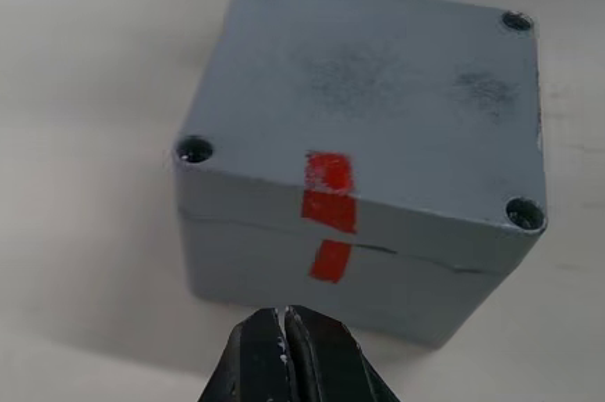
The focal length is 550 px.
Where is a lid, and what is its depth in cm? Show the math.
Location: (383, 88)
Edge pixels: (200, 84), (541, 151)
Apparent size = √((541 − 200)² + (151 − 84)²) = 348 px
Real size ≈ 8.0 cm
Distance = focal length × real size ÷ apparent size = 550 × 8.0 ÷ 348 = 12.6 cm
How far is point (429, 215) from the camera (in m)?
0.112
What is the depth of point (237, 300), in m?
0.160
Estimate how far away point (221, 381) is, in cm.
7.2
